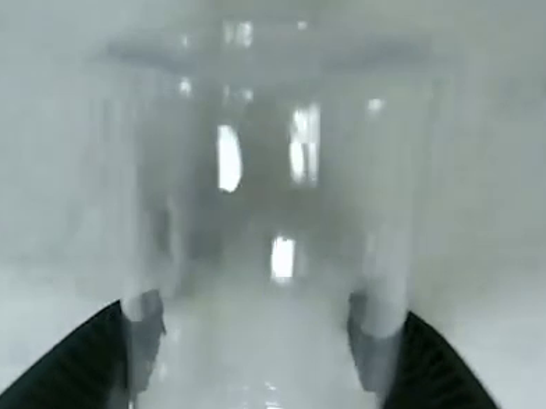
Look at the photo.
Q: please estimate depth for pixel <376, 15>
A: Roughly 4.7 inches from the viewpoint.
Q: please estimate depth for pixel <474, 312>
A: Roughly 5.5 inches from the viewpoint.
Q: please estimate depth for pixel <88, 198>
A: Roughly 5.4 inches from the viewpoint.
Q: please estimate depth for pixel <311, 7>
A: Roughly 4.8 inches from the viewpoint.
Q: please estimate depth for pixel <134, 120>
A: Roughly 5.2 inches from the viewpoint.
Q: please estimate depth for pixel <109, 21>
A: Roughly 4.8 inches from the viewpoint.
